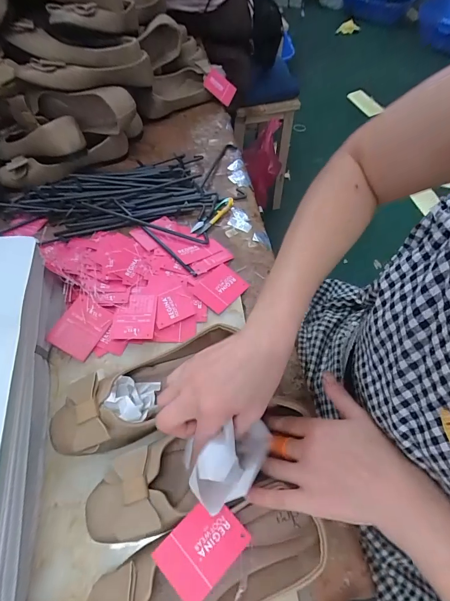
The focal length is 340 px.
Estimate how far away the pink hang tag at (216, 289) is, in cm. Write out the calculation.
Opposite edges: (202, 302), (235, 272)
Real size ≈ 6.6 cm
Apparent size = √((235 - 202)² + (302 - 272)²) = 45 px
Distance = focal length · real size / apparent size = 340 · 6.6 / 45 = 49.9 cm
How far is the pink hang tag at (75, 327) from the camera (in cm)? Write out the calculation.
Opposite edges: (98, 304), (63, 351)
Real size ≈ 7.7 cm
Apparent size = √((98 - 63)² + (351 - 304)²) = 59 px
Distance = focal length · real size / apparent size = 340 · 7.7 / 59 = 44.4 cm
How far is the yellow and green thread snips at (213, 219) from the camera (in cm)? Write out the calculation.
Opposite edges: (193, 233), (233, 198)
Real size ≈ 9.2 cm
Apparent size = √((233 - 193)² + (233 - 198)²) = 53 px
Distance = focal length · real size / apparent size = 340 · 9.2 / 53 = 59.0 cm
